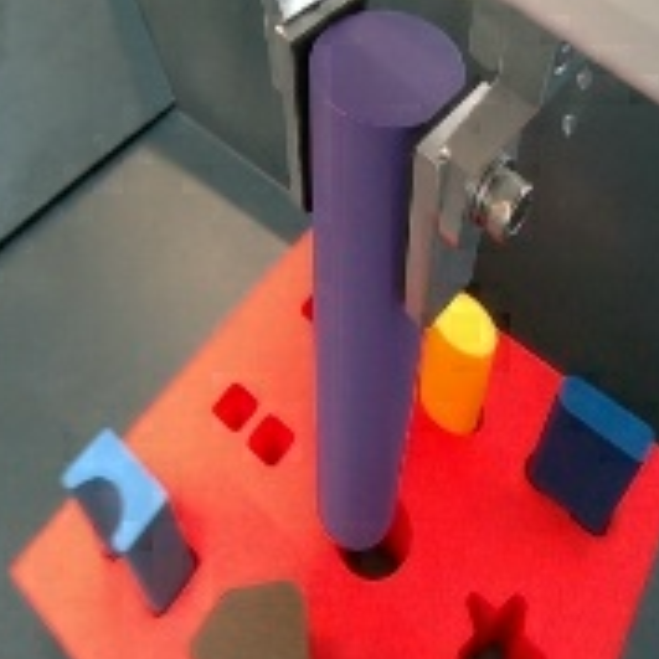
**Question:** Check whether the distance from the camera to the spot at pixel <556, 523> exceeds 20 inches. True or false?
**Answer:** false

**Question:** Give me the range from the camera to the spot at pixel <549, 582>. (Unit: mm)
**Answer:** Roughly 254 millimetres.

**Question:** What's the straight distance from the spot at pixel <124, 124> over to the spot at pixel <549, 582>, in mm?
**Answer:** Roughly 412 millimetres.

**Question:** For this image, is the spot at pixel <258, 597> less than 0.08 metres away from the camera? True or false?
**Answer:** false

